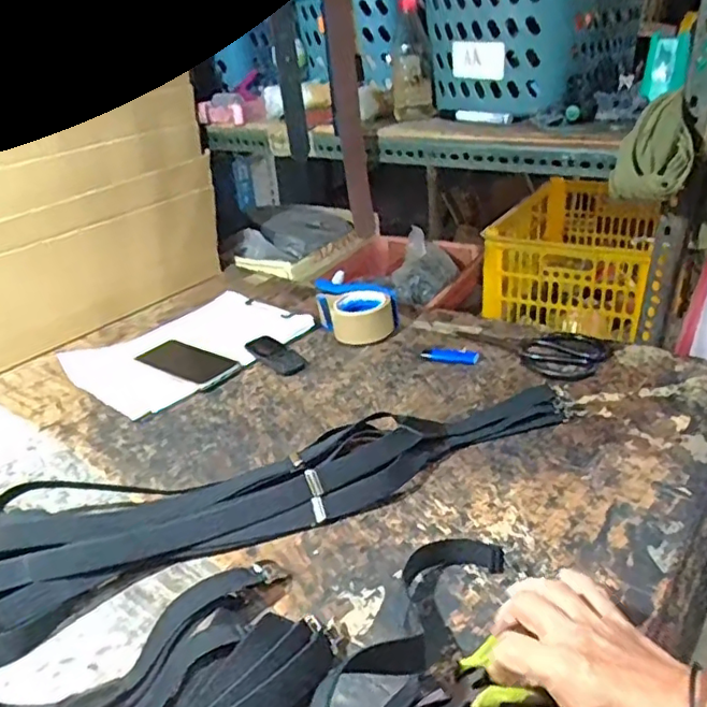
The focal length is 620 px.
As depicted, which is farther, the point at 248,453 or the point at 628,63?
the point at 628,63

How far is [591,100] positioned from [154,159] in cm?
67.9

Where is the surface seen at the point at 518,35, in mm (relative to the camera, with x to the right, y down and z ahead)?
(220, -422, 827)

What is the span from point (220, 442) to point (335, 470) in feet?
0.654

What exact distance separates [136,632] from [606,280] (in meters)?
0.766

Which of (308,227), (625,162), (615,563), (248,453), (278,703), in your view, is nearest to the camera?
(278,703)

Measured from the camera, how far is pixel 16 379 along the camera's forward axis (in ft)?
3.214

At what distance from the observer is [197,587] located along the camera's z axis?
54.6 centimetres

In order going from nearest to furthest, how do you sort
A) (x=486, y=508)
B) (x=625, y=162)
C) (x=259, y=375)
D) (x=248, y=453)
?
1. (x=486, y=508)
2. (x=625, y=162)
3. (x=248, y=453)
4. (x=259, y=375)

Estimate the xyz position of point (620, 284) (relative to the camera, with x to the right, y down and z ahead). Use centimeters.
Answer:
(39.6, -10.3, 90.1)

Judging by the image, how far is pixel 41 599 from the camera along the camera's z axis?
54.4 centimetres

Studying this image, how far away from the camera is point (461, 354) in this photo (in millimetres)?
859

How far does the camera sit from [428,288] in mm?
1235

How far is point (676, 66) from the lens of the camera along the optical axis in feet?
2.448

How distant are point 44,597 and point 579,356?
2.159ft

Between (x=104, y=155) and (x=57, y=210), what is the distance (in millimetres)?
111

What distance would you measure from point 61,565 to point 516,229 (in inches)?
37.60

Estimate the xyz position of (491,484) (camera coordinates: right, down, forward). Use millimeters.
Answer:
(144, 136, 637)

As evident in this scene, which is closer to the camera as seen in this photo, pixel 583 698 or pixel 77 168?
pixel 583 698

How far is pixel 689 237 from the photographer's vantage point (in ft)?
2.449

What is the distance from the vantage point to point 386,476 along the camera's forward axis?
2.142 feet

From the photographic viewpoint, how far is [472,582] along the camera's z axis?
1.733ft

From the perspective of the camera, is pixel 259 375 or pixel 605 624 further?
pixel 259 375
